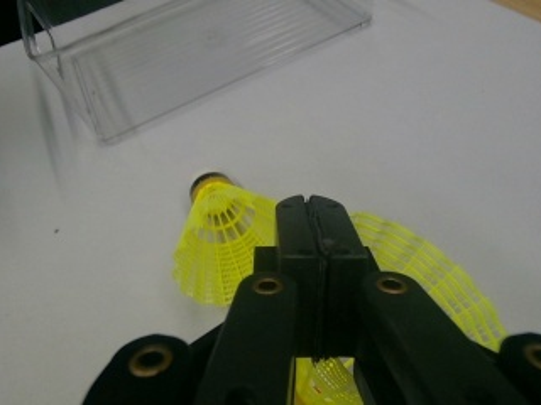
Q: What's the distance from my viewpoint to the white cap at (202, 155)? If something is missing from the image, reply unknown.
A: unknown
Q: If I'm looking through this camera, how far away is the surface at (68, 301)?
A: 0.209 m.
Q: How far off is the white table at (465, 127) from whoever took this picture? If something is missing from the image, reply unknown.
A: 0.236 m.
Q: distance camera the surface at (259, 213)
A: 0.206 m.
